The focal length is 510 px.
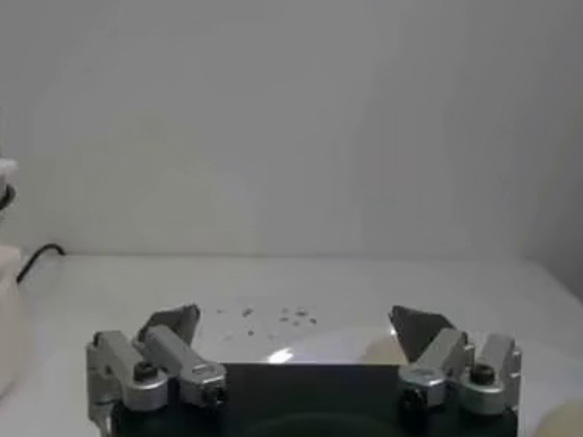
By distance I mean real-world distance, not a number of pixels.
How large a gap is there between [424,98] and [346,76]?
9.2 cm

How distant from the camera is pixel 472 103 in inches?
22.66

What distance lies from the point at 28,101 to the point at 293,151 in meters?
0.354

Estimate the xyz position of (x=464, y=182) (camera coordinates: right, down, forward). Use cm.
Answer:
(20.4, -4.4, 60.7)

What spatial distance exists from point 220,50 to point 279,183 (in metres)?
0.175

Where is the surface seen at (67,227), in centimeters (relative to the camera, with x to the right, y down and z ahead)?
(-30.9, 1.1, 68.8)

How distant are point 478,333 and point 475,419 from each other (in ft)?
1.275

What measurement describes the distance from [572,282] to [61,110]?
0.678m

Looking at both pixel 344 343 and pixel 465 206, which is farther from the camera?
pixel 465 206

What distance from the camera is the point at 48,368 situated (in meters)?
0.411

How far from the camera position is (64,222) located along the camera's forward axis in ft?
2.254

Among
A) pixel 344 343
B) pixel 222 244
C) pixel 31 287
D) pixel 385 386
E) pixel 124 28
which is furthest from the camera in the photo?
pixel 222 244

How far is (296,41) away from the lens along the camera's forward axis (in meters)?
0.575

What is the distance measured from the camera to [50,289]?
0.536m

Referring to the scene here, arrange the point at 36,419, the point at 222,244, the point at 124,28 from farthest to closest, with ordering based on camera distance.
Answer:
the point at 222,244, the point at 124,28, the point at 36,419

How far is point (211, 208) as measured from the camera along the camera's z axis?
65.5 centimetres

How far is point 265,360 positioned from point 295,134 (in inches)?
11.05

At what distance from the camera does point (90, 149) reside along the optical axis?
65.2 cm

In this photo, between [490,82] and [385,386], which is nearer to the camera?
[385,386]

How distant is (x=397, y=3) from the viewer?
0.550 meters

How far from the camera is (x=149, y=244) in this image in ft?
2.217

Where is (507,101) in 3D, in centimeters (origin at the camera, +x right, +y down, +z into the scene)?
(24.2, -13.1, 57.1)

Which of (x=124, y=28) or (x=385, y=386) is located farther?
(x=124, y=28)
